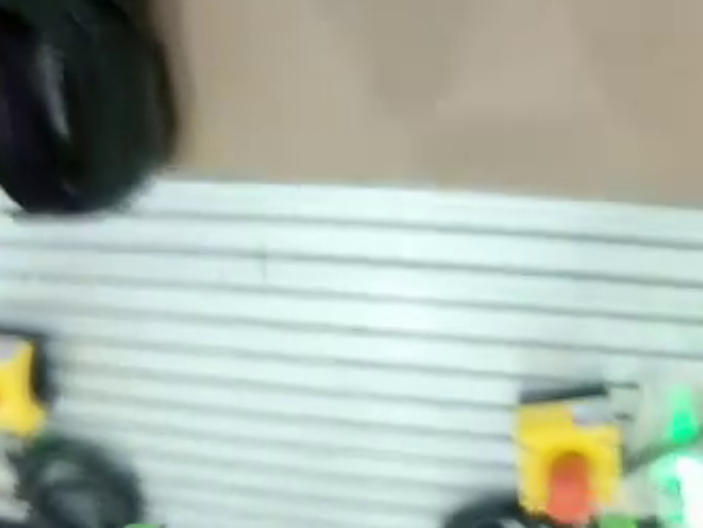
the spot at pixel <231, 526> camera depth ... 72 cm
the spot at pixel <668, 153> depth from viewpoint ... 36 cm
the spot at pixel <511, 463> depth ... 62 cm
